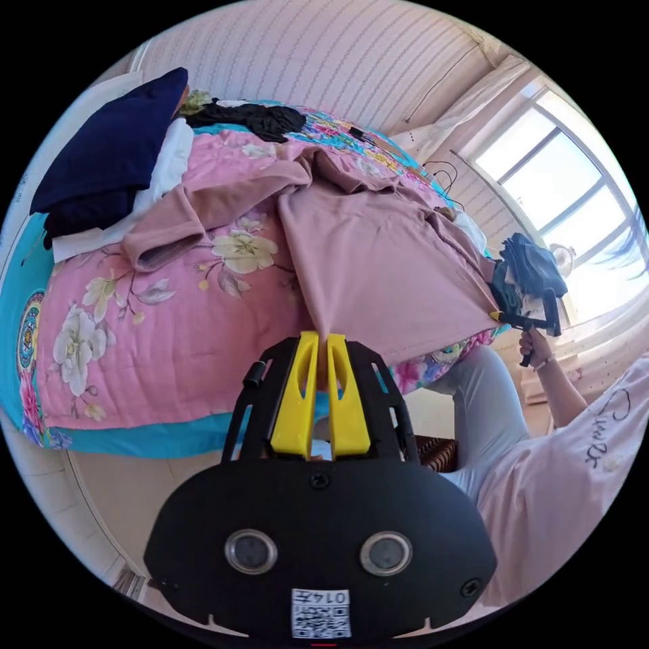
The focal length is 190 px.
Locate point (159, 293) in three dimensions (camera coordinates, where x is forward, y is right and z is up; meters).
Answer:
(0.180, -0.208, 0.048)

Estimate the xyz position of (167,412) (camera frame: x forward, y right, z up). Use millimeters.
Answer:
(161, -181, -91)

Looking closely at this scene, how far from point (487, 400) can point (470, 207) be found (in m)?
1.726

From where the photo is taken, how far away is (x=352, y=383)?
85 millimetres

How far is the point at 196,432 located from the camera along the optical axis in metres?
0.179

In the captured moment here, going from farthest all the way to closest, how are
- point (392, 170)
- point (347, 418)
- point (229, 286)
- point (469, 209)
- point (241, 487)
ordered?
point (469, 209) → point (392, 170) → point (229, 286) → point (347, 418) → point (241, 487)

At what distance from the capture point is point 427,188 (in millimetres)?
793

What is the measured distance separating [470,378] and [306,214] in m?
0.565

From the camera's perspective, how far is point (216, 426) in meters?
0.190

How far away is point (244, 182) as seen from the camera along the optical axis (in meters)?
0.213

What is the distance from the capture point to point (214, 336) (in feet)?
0.650

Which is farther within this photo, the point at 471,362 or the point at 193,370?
the point at 471,362

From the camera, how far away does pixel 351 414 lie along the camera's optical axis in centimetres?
7.2

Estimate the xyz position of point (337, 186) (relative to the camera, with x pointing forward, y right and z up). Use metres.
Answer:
(0.376, 0.027, 0.348)

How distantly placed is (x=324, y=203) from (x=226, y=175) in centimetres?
22.2

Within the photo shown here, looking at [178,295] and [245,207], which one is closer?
[178,295]

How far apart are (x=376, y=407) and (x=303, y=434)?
0.105 ft

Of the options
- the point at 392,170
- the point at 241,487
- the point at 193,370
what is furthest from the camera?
the point at 392,170

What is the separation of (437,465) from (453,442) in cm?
8.6

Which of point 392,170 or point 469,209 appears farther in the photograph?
point 469,209

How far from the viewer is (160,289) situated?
182 millimetres

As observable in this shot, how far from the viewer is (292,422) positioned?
0.068 metres

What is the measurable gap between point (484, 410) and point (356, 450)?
1.614ft
